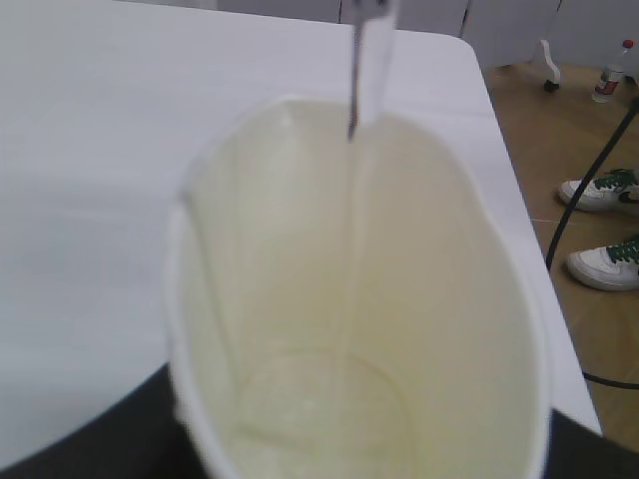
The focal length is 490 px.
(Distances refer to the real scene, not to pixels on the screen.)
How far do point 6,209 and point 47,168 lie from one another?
37mm

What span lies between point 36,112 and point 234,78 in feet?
0.453

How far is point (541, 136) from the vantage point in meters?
1.590

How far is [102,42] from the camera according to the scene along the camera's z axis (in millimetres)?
403

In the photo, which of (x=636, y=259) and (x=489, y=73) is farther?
(x=489, y=73)

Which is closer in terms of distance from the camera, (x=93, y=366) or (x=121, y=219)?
(x=93, y=366)

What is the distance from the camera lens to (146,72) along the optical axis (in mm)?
376

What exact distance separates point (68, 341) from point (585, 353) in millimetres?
1061

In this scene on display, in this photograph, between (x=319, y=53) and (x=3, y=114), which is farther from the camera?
(x=319, y=53)

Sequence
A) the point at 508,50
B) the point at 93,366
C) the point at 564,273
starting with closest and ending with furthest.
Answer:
the point at 93,366, the point at 564,273, the point at 508,50

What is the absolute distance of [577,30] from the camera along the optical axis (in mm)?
1756

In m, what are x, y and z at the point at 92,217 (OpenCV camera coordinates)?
(-0.123, -0.003, 0.267)

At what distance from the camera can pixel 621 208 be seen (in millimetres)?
1333

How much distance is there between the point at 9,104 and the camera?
0.333 metres

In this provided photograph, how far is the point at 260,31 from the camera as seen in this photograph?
0.440m

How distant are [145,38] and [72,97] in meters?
0.099

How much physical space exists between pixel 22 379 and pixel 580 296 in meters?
1.172

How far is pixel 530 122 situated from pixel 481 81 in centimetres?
137.6

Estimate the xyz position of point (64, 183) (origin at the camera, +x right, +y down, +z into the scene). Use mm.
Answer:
(-146, -23, 284)

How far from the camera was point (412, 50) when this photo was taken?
0.436 meters

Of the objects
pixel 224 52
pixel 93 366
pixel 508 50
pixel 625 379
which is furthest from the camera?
pixel 508 50

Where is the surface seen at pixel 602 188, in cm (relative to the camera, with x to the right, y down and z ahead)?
(75.8, -9.4, 132.8)

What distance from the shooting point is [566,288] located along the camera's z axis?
1140 mm
